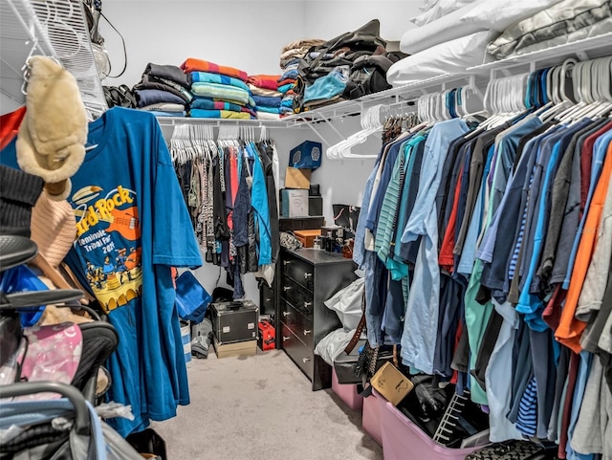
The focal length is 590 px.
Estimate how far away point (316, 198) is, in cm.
428.5
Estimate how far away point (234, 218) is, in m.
3.890
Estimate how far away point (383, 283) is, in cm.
269.1
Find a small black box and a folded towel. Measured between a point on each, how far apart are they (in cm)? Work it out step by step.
Small black box: at (234, 321), depth ≈ 404.6 cm
Folded towel: at (212, 68), depth ≈ 395.4 cm
Gap across the image ≈ 170.4 cm
Depth gap = 404.6 - 395.4 = 9.2 cm
Straight-line distance = √(gap across the image² + depth gap²) = √(170.4² + 9.2²) = 170.6 cm
